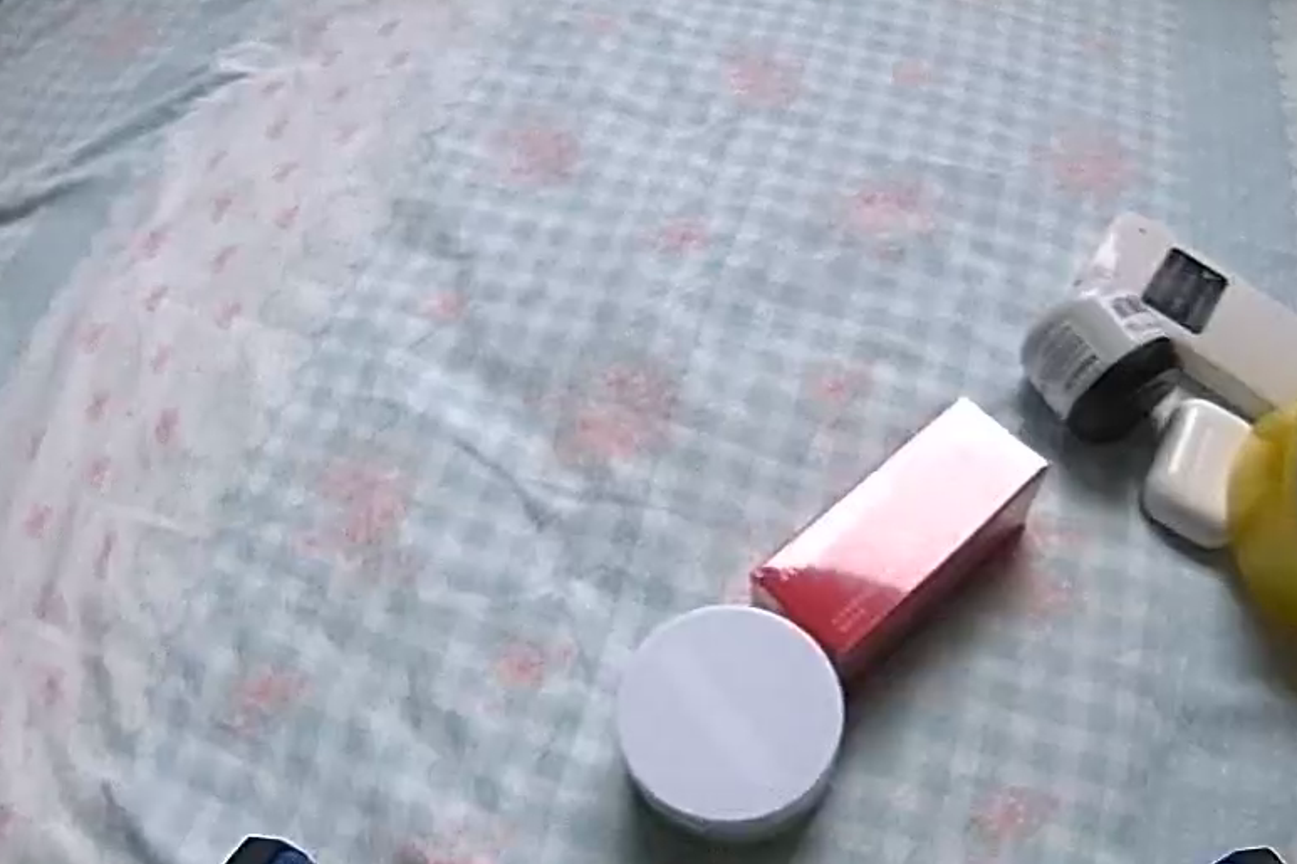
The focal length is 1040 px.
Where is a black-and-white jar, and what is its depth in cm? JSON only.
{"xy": [1093, 356], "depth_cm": 36.3}
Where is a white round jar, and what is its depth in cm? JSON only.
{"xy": [734, 723], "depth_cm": 30.4}
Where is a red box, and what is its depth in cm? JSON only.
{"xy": [901, 542], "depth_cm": 33.0}
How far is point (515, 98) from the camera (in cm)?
47.2
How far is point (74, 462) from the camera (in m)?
0.382
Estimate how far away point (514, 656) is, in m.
0.353
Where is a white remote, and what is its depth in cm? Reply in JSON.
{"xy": [1215, 306], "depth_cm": 40.2}
